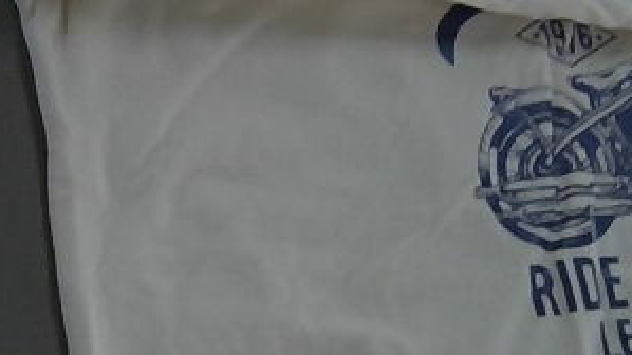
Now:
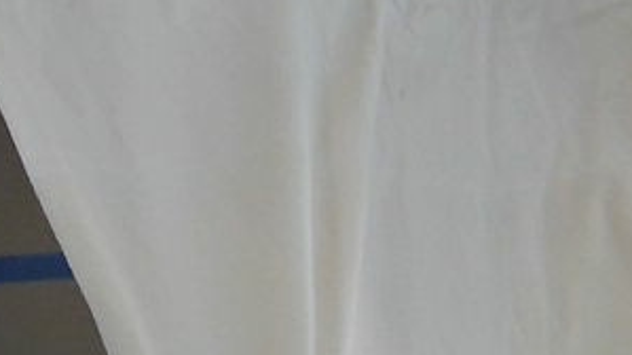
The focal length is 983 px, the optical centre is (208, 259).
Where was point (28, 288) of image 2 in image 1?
out of view
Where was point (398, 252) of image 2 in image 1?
out of view
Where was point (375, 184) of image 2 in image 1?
out of view
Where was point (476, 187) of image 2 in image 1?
out of view
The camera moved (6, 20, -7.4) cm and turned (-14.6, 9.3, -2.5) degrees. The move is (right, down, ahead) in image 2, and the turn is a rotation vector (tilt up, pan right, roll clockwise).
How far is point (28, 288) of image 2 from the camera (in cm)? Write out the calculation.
In image 1: out of view, so can't triangulate
Estimated depth ≈ 34.6 cm
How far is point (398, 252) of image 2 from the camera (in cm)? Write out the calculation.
In image 1: out of view, so can't triangulate
Estimated depth ≈ 31.5 cm
